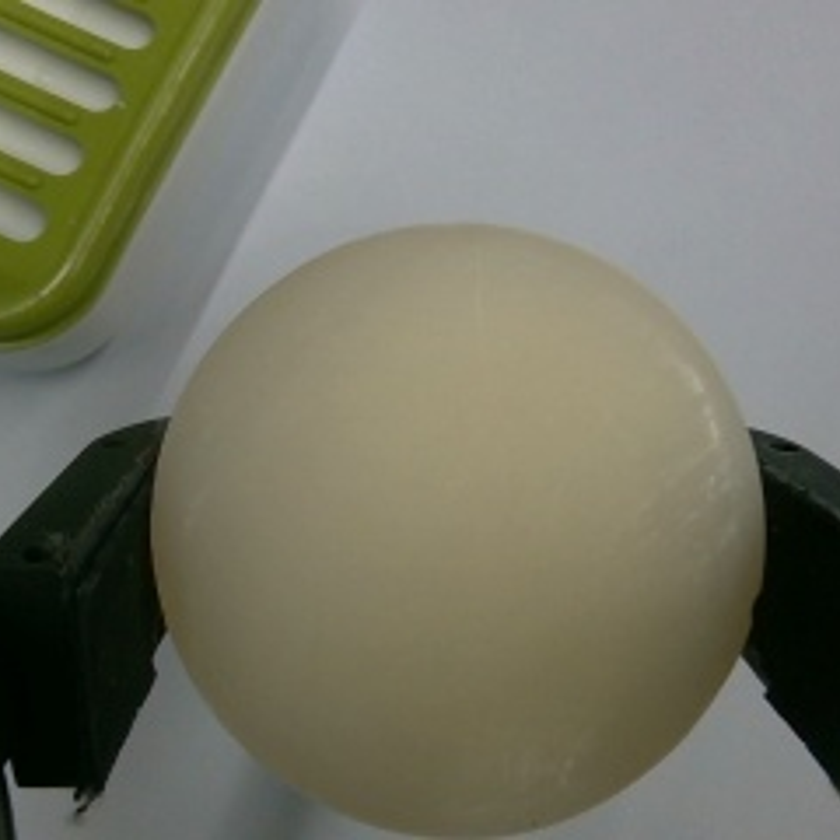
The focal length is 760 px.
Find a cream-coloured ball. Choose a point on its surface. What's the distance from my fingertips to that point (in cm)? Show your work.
Where the fingertips would meet: pixel (436, 470), depth ~ 11.4 cm
Cream-coloured ball: pixel (460, 495), depth ~ 7.2 cm
Forward = object depth - fingertip depth = 7.2 - 11.4 = -4.2 cm
Right of the fingertips ~ -0.1 cm
Down from the fingertips ~ 0.0 cm
Distance = sqrt(forward**2 + right**2 + down**2) = sqrt((-4.2)**2 + (-0.1)**2 + 0.0**2) = 4.2 cm
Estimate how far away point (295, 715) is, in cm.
7.4
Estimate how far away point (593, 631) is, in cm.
7.2
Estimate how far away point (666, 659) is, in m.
0.074
